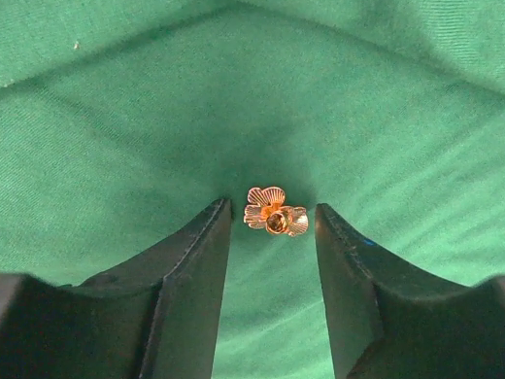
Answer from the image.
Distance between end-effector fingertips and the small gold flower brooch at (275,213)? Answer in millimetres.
2 millimetres.
